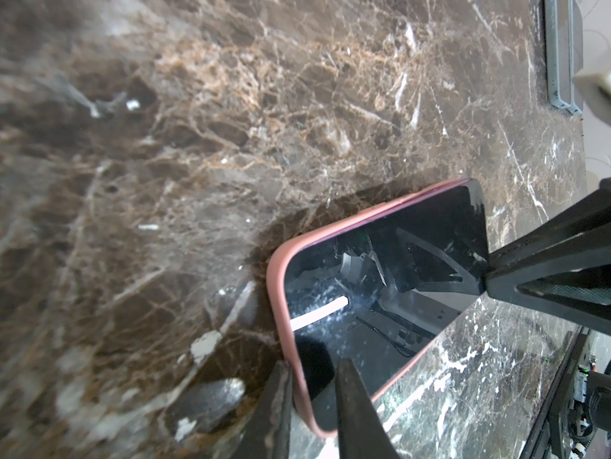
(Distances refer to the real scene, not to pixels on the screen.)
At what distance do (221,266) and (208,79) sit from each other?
58 millimetres

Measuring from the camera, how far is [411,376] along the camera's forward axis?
0.475ft

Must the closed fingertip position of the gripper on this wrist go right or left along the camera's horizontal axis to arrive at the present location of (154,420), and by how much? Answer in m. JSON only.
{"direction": "left", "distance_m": 0.046}

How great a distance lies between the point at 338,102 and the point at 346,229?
0.186 ft

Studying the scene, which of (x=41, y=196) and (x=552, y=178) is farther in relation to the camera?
(x=552, y=178)

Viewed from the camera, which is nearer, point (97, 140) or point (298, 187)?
point (97, 140)

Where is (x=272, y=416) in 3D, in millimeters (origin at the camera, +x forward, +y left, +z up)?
(68, 9, -46)

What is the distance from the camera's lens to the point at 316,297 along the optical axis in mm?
95

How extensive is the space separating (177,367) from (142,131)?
2.60 inches

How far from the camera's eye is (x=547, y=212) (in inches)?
12.02

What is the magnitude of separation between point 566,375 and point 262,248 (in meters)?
0.452

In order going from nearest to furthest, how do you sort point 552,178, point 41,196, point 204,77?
point 41,196 → point 204,77 → point 552,178

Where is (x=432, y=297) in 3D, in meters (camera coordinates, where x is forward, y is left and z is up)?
(0.133, -0.067, -0.033)

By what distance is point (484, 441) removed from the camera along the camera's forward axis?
19.6cm

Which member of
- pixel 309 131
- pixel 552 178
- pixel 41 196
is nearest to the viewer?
pixel 41 196

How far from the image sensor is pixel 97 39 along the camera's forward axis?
70 millimetres

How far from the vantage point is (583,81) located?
0.409 feet

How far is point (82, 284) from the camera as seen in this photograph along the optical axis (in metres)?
0.067

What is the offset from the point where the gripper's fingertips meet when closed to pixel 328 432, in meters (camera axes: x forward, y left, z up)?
(0.003, -0.007, -0.021)

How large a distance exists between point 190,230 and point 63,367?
0.043 m

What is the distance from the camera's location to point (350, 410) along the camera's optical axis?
0.069 meters

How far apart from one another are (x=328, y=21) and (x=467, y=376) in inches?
8.90

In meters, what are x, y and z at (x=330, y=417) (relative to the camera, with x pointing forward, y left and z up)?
(0.098, -0.010, -0.067)

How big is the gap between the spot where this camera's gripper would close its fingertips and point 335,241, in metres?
0.048

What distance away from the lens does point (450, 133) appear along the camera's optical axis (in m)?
0.175

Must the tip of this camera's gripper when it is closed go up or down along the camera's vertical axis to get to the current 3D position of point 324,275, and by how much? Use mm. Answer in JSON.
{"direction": "up", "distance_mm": 35}

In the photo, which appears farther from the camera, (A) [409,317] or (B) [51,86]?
(A) [409,317]
